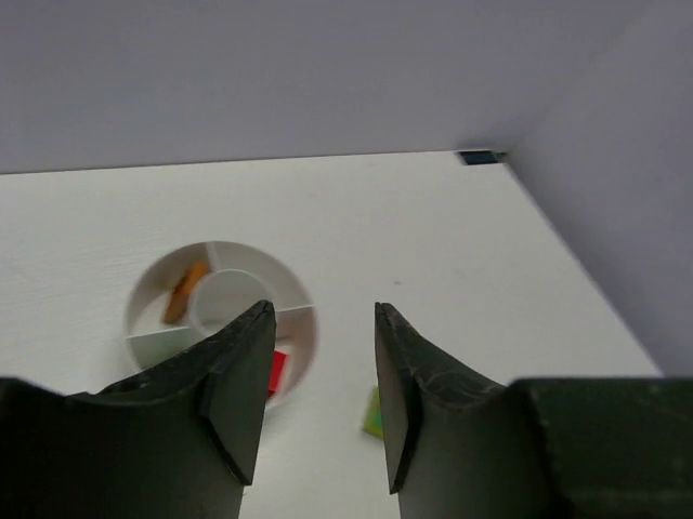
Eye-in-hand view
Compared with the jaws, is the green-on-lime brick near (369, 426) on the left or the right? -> right
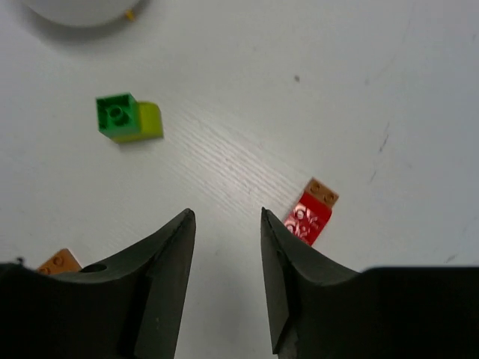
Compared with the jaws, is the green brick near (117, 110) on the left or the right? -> left
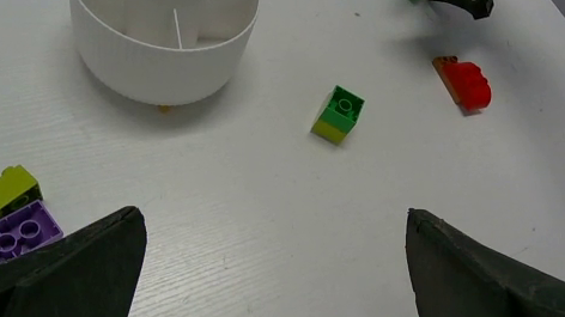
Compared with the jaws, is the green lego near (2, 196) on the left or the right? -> left
